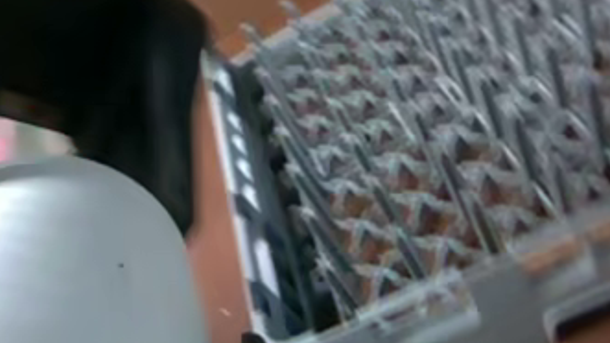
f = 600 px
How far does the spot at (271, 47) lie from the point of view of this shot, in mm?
It's roughly 741 mm from the lens.
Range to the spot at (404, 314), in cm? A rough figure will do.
38 cm.
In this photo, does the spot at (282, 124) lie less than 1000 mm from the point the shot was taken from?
Yes.
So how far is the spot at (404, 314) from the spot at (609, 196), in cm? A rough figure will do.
~18 cm
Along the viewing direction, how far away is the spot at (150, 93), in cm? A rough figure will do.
16 cm or so.
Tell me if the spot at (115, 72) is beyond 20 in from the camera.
No.
